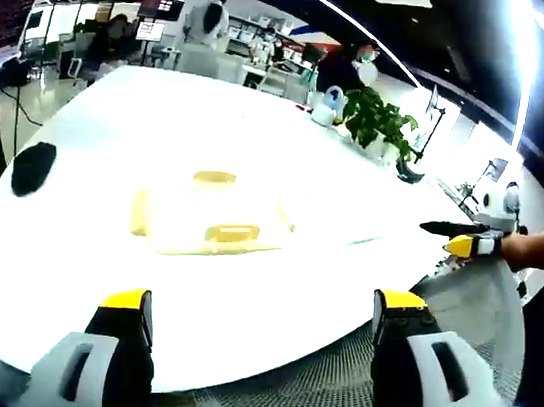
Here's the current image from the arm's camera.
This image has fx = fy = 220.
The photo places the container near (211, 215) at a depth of 0.244 meters.
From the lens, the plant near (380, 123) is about 0.763 meters away.
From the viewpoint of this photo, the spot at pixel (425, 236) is 0.423 meters away.
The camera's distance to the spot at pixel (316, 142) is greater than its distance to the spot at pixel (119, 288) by 0.503 meters.
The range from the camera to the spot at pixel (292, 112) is 0.872 meters.
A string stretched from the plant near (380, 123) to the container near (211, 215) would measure 0.803 meters.
